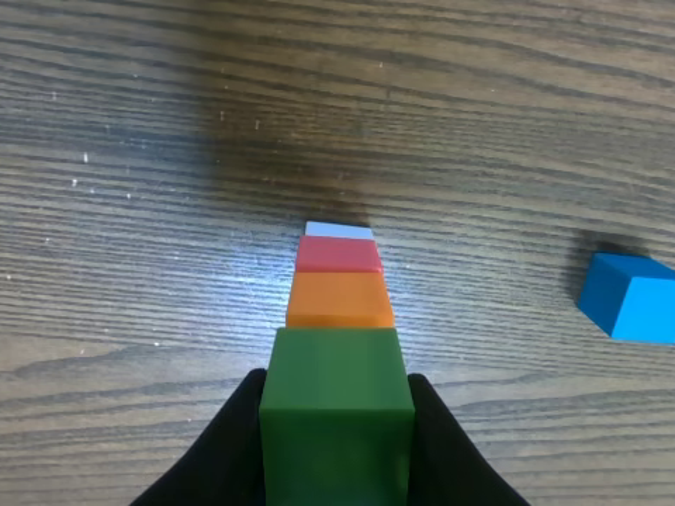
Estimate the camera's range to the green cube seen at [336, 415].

8.0 cm

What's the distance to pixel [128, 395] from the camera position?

20.5 cm

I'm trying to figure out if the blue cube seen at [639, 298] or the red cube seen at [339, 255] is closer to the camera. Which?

the red cube

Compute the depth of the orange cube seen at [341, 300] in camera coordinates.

11.8 cm

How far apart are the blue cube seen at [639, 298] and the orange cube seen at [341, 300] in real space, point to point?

12.1 cm

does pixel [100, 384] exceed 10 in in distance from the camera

no

